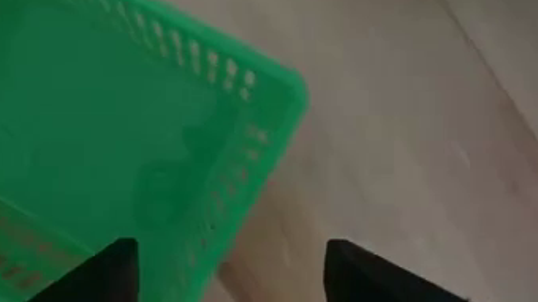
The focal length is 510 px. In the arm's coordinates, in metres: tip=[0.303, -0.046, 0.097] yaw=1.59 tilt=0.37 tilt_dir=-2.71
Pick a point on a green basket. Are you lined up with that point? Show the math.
Green basket: at (34, 125)
Spot straight below the gripper: (259, 218)
Error right in the image ~ -0.097 m
Error up in the image ~ 0.040 m
Image right, in the arm's axes = (cos(yaw), sin(yaw)) = (cos(1.59), sin(1.59)) = (-0.019, 1.000)
Image up, in the arm's axes = (-sin(yaw), cos(yaw)) = (-1.000, -0.019)
Move = error right * image right + error up * image up = -0.097 * (-0.019, 1.000) + 0.040 * (-1.000, -0.019) = (-0.038, -0.098) m
Target = tip + move = (0.303, -0.046) + (-0.038, -0.098) = (0.265, -0.144) m
Distance to move = sqrt((-0.038)**2 + (-0.098)**2) = 0.105 m
Lined up (within 0.02 m)? 0.105 >= 0.02, so no
